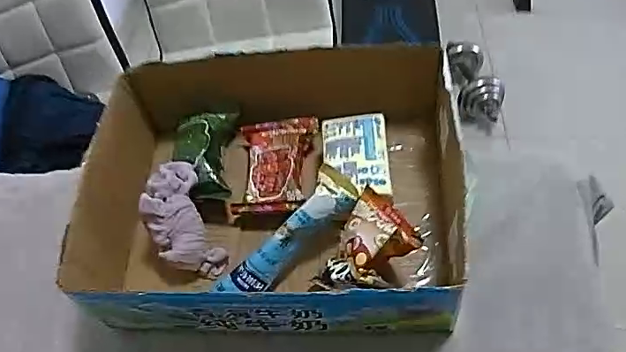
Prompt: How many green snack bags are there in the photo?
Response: There is one green snack bag.

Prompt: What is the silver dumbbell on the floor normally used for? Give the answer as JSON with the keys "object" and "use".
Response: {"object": "dumbbell", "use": "strength training exercise"}

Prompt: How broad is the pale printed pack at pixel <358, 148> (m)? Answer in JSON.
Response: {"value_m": 0.060}

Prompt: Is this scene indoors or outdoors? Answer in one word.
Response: Indoors

